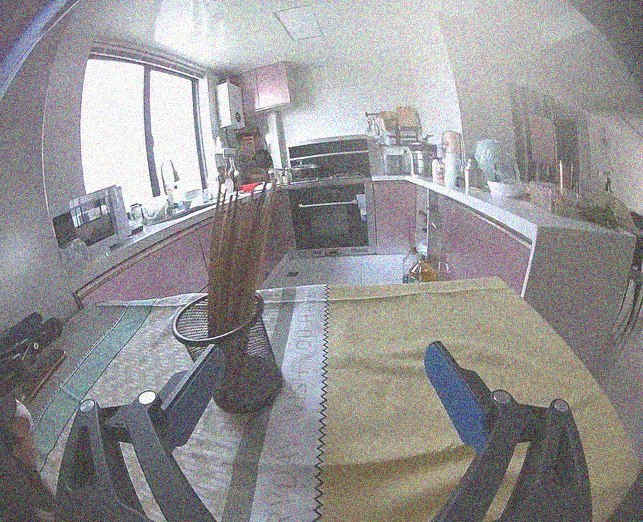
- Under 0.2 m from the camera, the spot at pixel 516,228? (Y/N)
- N
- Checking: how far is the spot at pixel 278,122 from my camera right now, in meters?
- 2.44 m
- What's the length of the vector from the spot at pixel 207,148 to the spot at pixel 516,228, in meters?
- 2.54 m
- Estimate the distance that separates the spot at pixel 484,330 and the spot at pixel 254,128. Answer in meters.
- 3.09 m
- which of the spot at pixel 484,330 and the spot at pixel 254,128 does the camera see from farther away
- the spot at pixel 254,128
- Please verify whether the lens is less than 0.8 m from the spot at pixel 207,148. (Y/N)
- N
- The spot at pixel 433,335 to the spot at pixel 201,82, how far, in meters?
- 2.84 m
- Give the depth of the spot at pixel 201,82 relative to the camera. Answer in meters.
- 1.68 m
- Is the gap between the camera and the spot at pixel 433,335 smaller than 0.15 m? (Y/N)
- N
